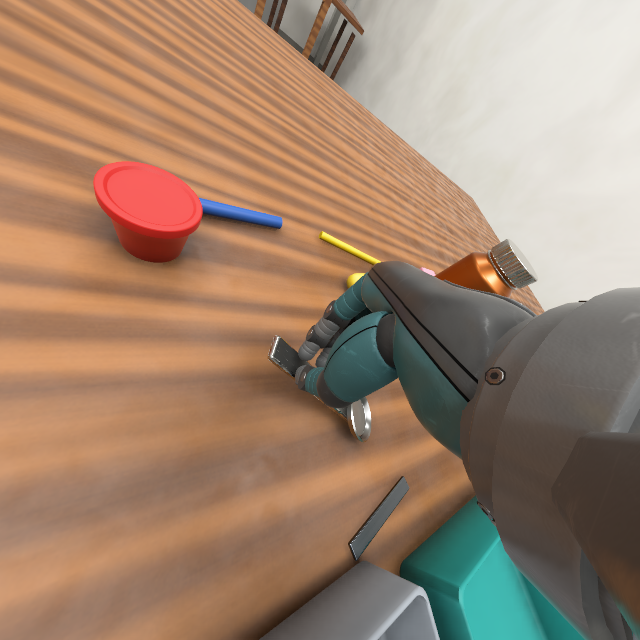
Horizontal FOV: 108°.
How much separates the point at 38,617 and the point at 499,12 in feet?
10.140

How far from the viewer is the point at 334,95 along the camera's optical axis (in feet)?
2.511

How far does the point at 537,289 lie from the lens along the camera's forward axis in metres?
1.381

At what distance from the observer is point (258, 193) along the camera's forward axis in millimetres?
336

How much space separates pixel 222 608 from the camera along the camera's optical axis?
14.5cm

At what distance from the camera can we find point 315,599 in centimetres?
16.7

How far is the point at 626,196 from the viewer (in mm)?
1135

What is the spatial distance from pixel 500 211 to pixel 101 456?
6.934 feet

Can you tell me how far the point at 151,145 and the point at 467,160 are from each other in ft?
7.248

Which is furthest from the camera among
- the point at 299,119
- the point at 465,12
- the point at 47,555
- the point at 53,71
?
the point at 465,12

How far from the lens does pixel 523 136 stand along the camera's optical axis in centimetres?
147.7

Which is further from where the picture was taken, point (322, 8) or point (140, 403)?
point (322, 8)

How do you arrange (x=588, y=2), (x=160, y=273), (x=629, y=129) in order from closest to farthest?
(x=160, y=273)
(x=629, y=129)
(x=588, y=2)

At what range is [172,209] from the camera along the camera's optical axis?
0.185 m

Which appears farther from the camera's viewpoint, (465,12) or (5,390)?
(465,12)

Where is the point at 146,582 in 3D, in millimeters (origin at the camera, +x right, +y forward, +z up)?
(-100, 133, -151)

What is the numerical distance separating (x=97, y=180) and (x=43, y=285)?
0.083 meters

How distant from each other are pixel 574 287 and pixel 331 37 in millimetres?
4340

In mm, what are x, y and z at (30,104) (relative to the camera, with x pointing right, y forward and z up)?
(-265, 212, 197)

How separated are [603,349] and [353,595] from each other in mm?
230

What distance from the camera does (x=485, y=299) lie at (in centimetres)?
6.7

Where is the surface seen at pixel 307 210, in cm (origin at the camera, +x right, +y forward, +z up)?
(-2.1, 38.7, 18.3)

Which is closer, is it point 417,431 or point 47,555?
point 47,555
